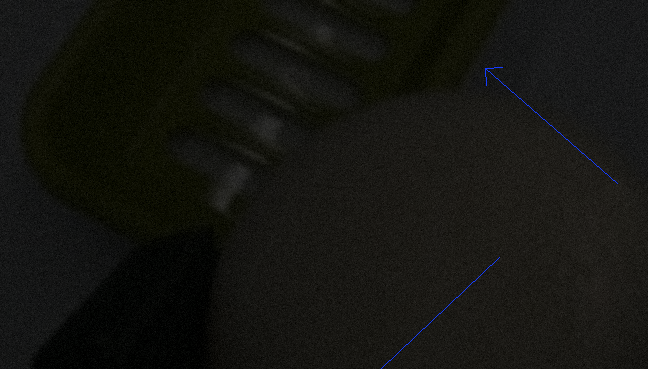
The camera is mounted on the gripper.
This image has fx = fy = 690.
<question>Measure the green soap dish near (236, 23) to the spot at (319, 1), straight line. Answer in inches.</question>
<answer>Approximately 1.0 inches</answer>
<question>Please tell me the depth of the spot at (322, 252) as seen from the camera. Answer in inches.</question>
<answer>Approximately 3.2 inches</answer>
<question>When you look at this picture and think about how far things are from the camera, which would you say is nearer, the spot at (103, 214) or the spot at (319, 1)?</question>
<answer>The spot at (103, 214)</answer>
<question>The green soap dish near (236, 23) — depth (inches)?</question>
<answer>Approximately 8.4 inches</answer>
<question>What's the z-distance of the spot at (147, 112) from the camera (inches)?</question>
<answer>Approximately 8.0 inches</answer>
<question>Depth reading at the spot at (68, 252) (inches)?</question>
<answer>Approximately 8.0 inches</answer>
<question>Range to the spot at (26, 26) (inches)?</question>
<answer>Approximately 9.0 inches</answer>
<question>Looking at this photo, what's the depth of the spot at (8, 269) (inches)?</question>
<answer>Approximately 8.0 inches</answer>
